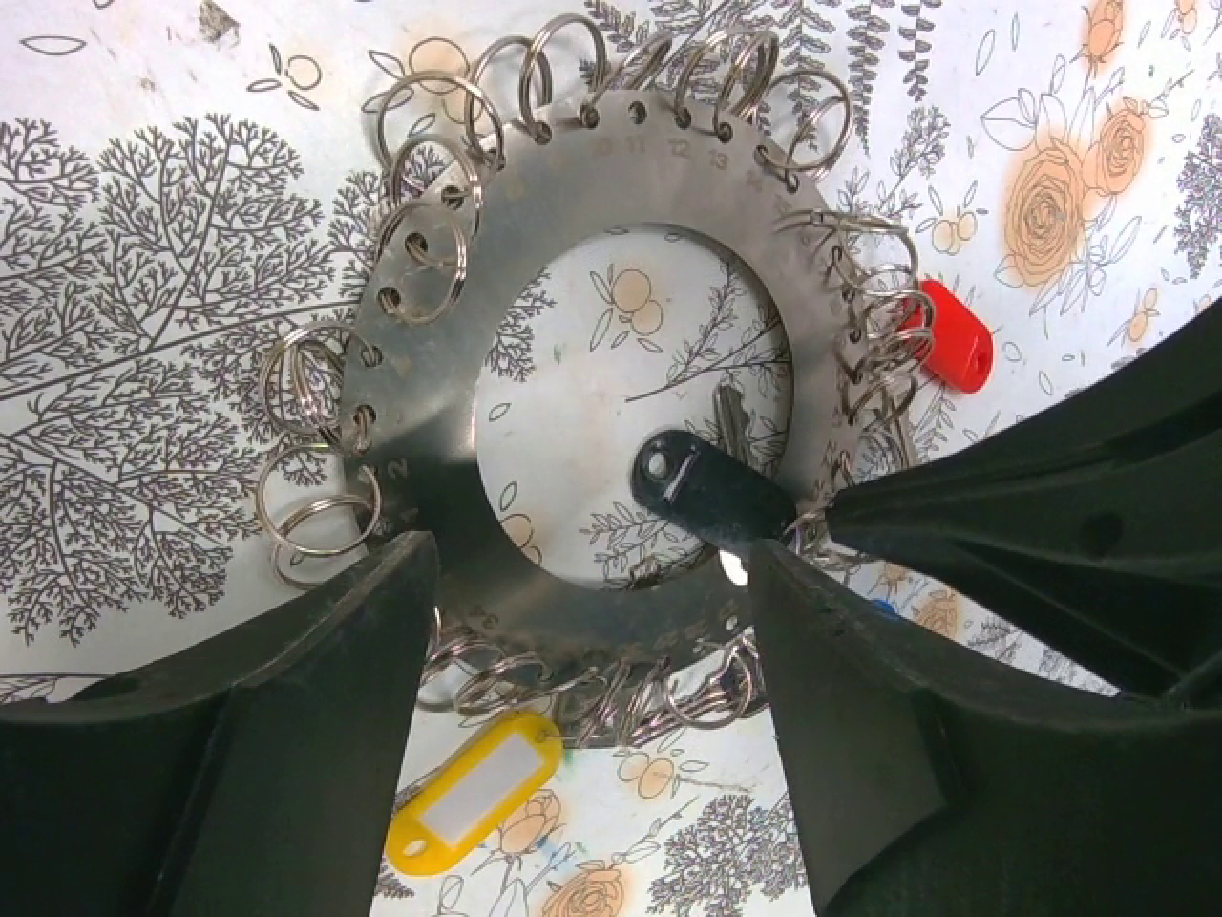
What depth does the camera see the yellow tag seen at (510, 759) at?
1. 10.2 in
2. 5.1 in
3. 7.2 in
3
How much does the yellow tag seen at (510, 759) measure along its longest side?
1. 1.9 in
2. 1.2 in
1
